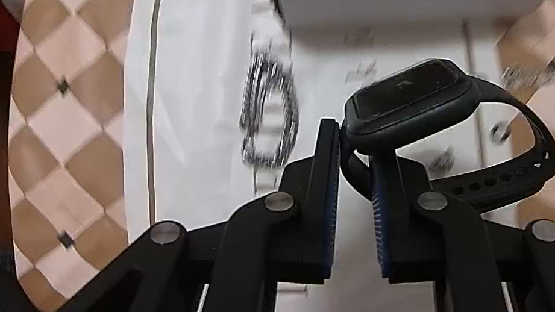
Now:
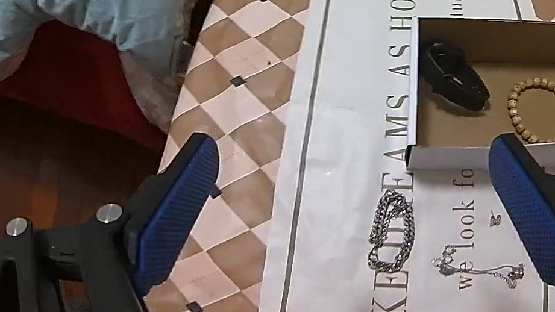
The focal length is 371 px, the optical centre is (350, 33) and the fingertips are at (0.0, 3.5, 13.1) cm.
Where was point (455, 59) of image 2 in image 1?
out of view
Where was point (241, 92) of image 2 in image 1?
out of view
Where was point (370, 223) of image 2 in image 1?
[240, 99]
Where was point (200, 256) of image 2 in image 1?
[59, 174]
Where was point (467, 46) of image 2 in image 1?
out of view
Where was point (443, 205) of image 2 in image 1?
[333, 73]
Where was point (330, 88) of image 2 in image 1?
out of view
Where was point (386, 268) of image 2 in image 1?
[266, 164]
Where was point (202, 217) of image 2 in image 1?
[54, 123]
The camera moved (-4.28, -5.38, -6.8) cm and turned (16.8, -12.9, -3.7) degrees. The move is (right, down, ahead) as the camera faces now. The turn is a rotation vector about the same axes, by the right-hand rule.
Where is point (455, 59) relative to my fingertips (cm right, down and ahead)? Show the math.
Same point in image 1: out of view, so can't triangulate
Estimated depth ≈ 34.8 cm
Right of the camera ≈ 10.1 cm
Down from the camera ≈ 2.5 cm
Offset = (right, down, depth) - fingertips = (10.1, 2.5, 34.8) - (0.0, 3.5, 13.1) = (10.1, -1.0, 21.7) cm
If I closed now, would that point be between the fingertips? no
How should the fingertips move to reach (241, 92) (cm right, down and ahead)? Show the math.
Same point in image 1: out of view, so can't triangulate
Estimated depth ≈ 37.3 cm
Right of the camera ≈ -11.5 cm
Down from the camera ≈ 6.2 cm
Offset = (right, down, depth) - fingertips = (-11.5, 6.2, 37.3) - (0.0, 3.5, 13.1) = (-11.5, 2.7, 24.2) cm
If I closed now, would that point be between the fingertips? no
